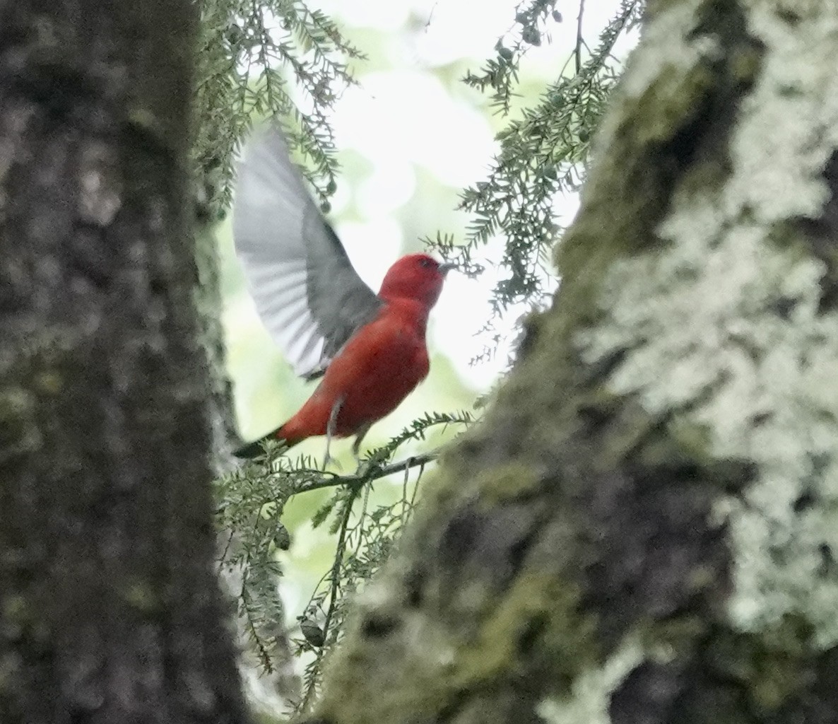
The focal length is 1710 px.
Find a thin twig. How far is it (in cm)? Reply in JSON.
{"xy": [369, 474], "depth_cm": 61.8}
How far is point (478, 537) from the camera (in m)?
0.43
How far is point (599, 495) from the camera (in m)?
0.42
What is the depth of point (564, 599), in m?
0.42
